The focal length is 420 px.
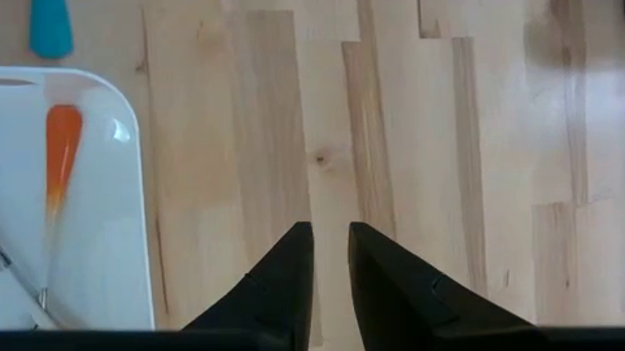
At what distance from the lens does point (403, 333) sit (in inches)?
2.85

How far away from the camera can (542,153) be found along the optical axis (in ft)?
1.072

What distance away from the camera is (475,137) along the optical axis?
30.8 cm

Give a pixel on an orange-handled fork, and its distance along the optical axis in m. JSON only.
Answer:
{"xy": [58, 154], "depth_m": 0.222}

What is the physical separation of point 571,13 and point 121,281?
36.9 centimetres

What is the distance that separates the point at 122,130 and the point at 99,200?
41 mm

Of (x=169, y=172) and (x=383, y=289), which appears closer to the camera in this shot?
(x=383, y=289)

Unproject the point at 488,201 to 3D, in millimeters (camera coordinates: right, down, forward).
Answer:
(129, 19, 315)

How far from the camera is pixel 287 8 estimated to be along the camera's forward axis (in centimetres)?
25.9

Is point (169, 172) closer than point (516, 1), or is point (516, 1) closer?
point (169, 172)

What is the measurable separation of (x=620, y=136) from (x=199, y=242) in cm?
34.2

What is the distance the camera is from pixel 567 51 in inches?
12.87

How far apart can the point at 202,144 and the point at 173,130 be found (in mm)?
19

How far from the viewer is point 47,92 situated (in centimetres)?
22.0

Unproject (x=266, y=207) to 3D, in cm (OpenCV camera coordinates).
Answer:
(-2.9, 2.0, 26.5)

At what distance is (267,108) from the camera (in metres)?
0.261

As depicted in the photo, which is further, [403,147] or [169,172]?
[403,147]

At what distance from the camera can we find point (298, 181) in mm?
270
